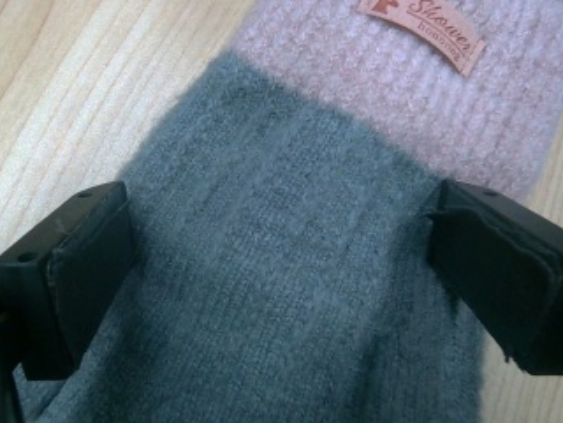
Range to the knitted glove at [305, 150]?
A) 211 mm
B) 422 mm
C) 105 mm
C)
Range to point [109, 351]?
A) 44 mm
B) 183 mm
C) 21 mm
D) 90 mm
D)
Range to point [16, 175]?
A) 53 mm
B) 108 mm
B)
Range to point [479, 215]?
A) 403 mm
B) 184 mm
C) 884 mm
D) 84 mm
D)
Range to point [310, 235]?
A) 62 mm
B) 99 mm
B)
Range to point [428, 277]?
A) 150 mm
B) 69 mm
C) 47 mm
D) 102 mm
D)
